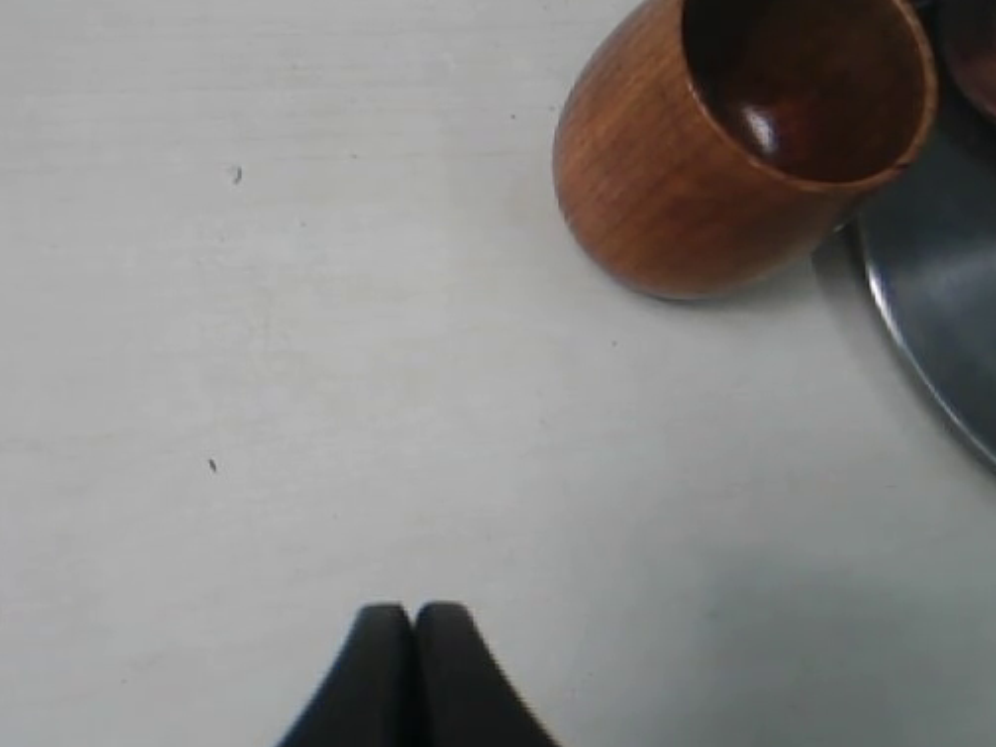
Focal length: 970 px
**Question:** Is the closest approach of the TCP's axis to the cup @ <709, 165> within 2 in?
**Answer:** No

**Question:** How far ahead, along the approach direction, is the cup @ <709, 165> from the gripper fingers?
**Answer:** 0.117 m

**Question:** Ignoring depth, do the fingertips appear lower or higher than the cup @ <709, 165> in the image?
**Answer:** Lower

